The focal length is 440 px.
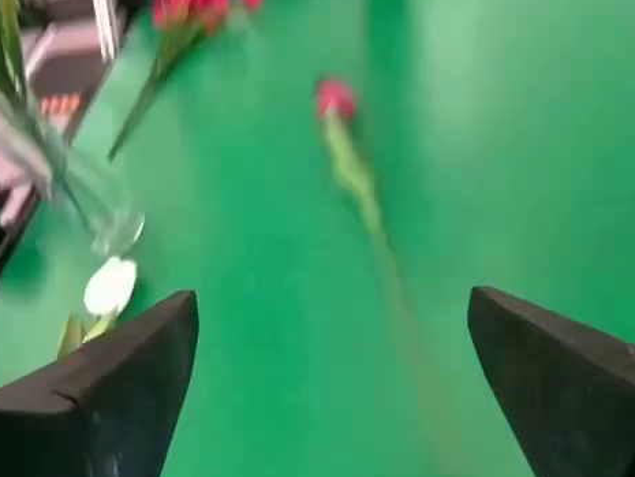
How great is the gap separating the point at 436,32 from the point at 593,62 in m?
0.151

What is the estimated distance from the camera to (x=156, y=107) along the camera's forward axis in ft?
1.669

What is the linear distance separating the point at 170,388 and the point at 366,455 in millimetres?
213

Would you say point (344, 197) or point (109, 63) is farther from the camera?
point (109, 63)

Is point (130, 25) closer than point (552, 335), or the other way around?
point (552, 335)

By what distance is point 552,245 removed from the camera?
0.319m

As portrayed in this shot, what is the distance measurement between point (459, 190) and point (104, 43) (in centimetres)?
51.7

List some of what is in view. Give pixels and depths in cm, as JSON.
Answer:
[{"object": "pink-budded stem", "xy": [335, 100], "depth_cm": 39.6}]

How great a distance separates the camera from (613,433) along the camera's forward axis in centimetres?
6.9

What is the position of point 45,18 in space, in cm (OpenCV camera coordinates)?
(-45.4, -36.8, 70.6)

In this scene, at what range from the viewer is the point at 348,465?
0.265 metres

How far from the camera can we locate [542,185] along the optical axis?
0.347 metres

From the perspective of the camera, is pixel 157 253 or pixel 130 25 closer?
pixel 157 253

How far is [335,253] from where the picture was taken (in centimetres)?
34.9

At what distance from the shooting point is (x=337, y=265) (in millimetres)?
342

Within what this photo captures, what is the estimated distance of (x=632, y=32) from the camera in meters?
0.419

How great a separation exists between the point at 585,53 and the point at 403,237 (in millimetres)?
252

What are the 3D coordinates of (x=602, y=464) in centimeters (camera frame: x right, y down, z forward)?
(4.3, 3.4, 7.1)
